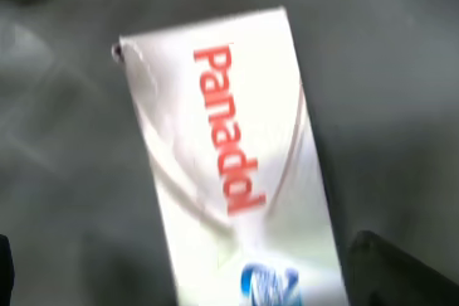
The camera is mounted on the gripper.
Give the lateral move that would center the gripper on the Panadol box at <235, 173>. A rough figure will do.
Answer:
right by 2 centimetres
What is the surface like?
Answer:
It is a dark grey surface with a few faint lighter patches.
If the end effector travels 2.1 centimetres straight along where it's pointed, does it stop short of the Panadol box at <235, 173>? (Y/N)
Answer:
Y
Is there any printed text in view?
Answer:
Yes, there is a printed word in view.
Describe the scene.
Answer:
A mostly white Panadol box lies at an angle on a dark grey surface, with the brand name in red and a blue design near the bottom of the view. Dark gripper parts show at the lower left and lower right edges. The image is somewhat blurry.
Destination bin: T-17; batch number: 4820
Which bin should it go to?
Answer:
It should go to bin T-17.
